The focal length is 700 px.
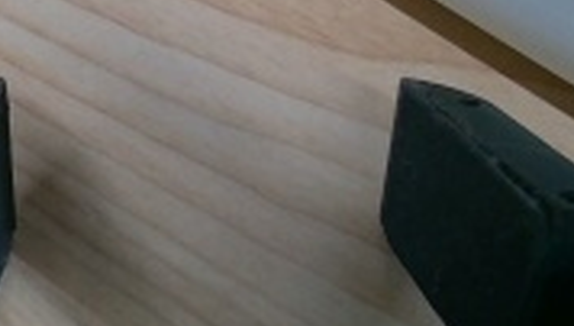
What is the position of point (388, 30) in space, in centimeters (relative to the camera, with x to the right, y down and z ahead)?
(1.7, -2.4, 12.9)

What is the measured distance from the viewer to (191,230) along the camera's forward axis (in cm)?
10.6

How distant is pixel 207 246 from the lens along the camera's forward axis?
106 millimetres

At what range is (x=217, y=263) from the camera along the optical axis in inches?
4.14

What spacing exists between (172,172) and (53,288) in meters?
0.026

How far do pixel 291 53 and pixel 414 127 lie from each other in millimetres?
38

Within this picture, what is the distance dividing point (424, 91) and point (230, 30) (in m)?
0.044

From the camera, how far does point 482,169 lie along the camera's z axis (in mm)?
80

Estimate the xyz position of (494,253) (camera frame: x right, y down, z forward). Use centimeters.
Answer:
(2.1, 0.9, 7.8)

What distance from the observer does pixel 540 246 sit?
7.2 centimetres

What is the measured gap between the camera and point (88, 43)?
0.383 ft

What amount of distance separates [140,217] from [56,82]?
28mm

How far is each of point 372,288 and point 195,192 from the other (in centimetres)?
3.0

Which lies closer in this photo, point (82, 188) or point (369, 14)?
point (82, 188)

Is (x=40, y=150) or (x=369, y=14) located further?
(x=369, y=14)

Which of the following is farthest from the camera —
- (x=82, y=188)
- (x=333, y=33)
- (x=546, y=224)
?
(x=333, y=33)

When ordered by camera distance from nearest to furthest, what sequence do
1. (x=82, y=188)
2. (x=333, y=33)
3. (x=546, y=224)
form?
1. (x=546, y=224)
2. (x=82, y=188)
3. (x=333, y=33)

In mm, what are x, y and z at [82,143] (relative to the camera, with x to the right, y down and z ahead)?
(-33, -3, 109)

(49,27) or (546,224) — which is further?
(49,27)

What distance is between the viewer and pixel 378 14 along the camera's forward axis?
130 millimetres

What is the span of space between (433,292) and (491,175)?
20mm

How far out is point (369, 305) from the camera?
10.7 cm

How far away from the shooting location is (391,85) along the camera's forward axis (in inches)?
4.88
